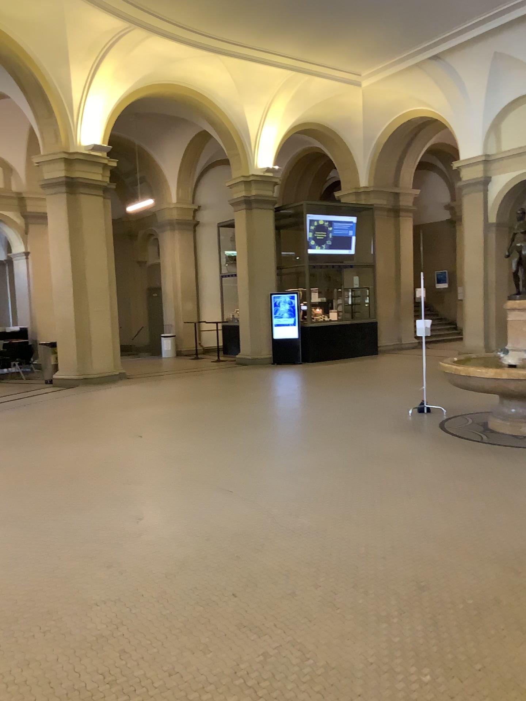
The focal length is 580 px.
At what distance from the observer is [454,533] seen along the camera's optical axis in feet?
12.7

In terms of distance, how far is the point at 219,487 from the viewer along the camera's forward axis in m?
4.92

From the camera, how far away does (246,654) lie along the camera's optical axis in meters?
2.64

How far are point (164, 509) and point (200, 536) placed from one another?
0.62 m

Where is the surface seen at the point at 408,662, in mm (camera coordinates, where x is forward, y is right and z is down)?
(2551, 641, 1401)

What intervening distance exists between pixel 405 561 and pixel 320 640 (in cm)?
97

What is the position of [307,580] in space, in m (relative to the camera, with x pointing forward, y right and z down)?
(3.30, 0.25, 1.35)

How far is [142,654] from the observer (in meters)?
2.67

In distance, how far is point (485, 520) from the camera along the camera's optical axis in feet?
13.3

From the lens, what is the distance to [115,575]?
344 centimetres

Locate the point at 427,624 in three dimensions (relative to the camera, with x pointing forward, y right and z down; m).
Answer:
(2.83, 0.80, 1.37)

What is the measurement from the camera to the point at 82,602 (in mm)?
3141

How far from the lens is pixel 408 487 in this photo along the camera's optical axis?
15.6 ft

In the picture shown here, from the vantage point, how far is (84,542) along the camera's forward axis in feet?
12.9
